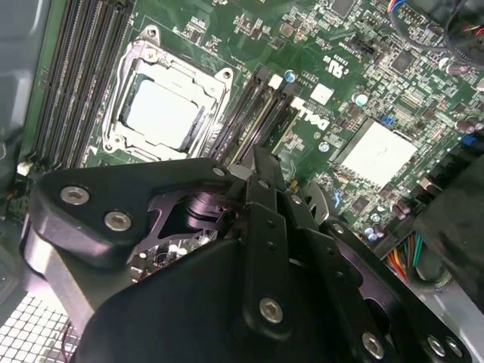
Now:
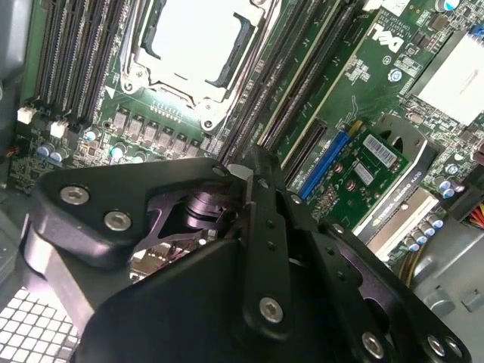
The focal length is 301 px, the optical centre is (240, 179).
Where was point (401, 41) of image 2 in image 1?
[328, 122]
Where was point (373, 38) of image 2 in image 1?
[305, 119]
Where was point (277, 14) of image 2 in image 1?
[227, 100]
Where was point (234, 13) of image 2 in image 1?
[191, 101]
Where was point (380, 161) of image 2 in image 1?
hidden
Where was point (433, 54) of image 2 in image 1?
[353, 133]
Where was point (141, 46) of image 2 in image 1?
[118, 119]
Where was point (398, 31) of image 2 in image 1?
[325, 115]
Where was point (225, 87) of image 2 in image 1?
[186, 152]
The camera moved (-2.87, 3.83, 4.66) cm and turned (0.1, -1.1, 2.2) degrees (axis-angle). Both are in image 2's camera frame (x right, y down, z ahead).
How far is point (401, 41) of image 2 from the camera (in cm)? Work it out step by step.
Same point in image 1: (328, 122)
Lens distortion: small
Without the rotation = (328, 122) rotated by (-0.1, 1.1, -2.2) degrees = (332, 119)
Disparity in y = 119 − 41 = 78 px
Pixels from centre = 119 − 179 = -60 px
Depth = (focal length × move down − pixels from centre × move ahead) / disparity = (301 × 3.83 − (-60) × 4.66) / 78 = (1152.83 − (-279.6)) / 78 = 1432.43 / 78 = 18.4 cm
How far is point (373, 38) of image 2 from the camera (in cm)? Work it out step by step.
Same point in image 1: (305, 119)
Lens distortion: small
Without the rotation = (305, 119) rotated by (-0.1, 1.1, -2.2) degrees = (309, 117)
Disparity in y = 117 − 38 = 79 px
Pixels from centre = 117 − 179 = -62 px
Depth = (focal length × move down − pixels from centre × move ahead) / disparity = (301 × 3.83 − (-62) × 4.66) / 79 = (1152.83 − (-288.92)) / 79 = 1441.75 / 79 = 18.2 cm
